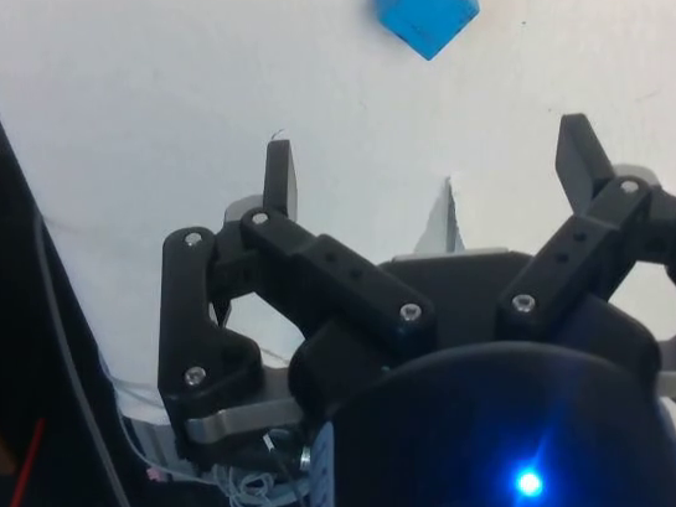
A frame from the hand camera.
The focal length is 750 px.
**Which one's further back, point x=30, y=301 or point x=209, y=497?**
point x=30, y=301

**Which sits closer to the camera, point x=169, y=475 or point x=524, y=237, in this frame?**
point x=524, y=237

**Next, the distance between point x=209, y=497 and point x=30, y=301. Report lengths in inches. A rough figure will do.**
20

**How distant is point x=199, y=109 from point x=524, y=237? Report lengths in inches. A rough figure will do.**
13

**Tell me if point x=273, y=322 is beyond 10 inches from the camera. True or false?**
true

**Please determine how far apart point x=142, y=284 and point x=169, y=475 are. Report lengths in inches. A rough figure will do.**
16

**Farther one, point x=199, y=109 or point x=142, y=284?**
point x=142, y=284

